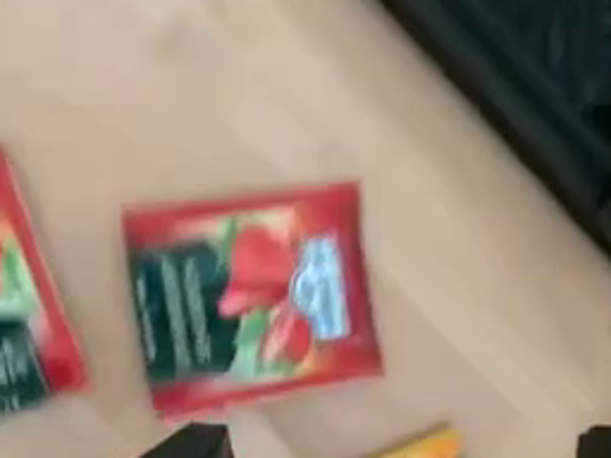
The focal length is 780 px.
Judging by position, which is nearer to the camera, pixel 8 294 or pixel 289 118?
pixel 8 294

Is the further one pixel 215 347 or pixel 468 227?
pixel 468 227

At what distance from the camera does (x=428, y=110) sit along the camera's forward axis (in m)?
0.25

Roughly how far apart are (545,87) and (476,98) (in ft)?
0.07

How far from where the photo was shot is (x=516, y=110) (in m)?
0.25

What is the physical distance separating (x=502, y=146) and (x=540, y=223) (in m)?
0.03

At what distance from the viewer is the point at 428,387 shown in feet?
0.82

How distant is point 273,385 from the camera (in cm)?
23.8

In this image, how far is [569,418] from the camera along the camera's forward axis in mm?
264

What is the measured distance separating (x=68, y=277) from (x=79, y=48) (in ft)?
0.21

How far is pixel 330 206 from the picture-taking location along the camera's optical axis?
24.4cm

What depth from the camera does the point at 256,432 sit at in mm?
237

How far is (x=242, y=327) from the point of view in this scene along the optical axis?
23.6 centimetres

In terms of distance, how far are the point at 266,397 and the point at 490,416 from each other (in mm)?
78

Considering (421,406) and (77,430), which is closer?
(77,430)

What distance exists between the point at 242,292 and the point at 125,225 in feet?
0.13

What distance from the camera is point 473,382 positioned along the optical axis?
25.6 centimetres

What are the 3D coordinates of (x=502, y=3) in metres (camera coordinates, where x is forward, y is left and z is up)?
(0.258, -0.064, 0.072)

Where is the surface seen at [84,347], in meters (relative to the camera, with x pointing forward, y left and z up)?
(0.226, 0.064, -0.035)

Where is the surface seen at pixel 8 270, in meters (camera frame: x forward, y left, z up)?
(0.221, 0.084, -0.012)

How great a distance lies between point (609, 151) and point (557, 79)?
2.9 centimetres
